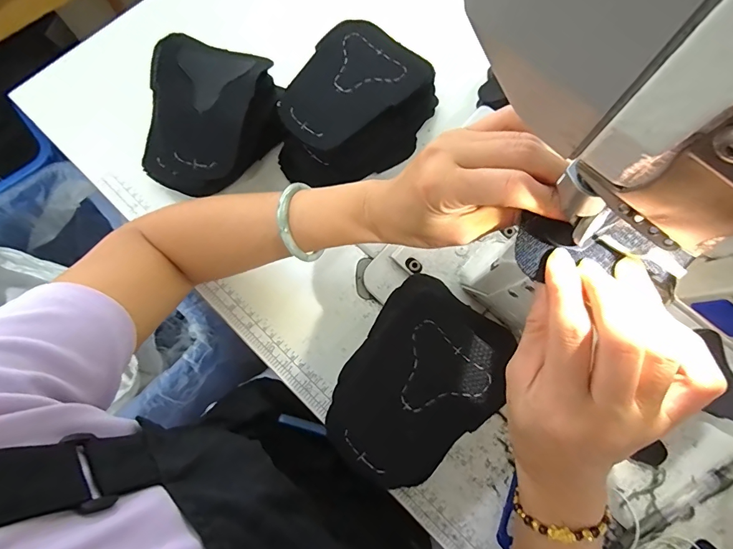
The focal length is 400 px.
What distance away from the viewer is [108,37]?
493 mm

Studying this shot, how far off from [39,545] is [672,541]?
433mm

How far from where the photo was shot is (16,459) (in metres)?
0.173

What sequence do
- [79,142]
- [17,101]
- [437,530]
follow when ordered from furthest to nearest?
[79,142]
[17,101]
[437,530]

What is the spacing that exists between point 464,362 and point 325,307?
147mm

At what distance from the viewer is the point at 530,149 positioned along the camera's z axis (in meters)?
0.192

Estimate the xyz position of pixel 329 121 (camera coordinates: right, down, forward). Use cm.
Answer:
(-3.4, -14.0, 36.8)

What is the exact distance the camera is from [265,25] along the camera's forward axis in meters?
0.745

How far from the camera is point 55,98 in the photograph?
0.502 metres

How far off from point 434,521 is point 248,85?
0.416 meters

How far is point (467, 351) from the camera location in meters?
0.308

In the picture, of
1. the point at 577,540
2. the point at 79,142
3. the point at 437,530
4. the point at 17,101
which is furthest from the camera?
the point at 79,142

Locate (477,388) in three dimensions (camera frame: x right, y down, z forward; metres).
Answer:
(0.084, 0.086, 0.303)

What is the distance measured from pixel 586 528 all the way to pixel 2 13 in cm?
79.4

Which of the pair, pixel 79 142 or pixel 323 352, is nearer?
pixel 323 352

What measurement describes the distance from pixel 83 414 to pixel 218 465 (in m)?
0.086

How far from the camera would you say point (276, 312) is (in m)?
0.389

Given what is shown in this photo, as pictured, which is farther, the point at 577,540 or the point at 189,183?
the point at 189,183

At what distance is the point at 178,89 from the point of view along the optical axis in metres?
0.363

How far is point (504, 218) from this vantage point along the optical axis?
0.227 metres

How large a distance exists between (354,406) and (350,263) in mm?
147

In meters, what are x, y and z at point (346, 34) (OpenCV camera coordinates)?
(-0.020, -0.232, 0.387)
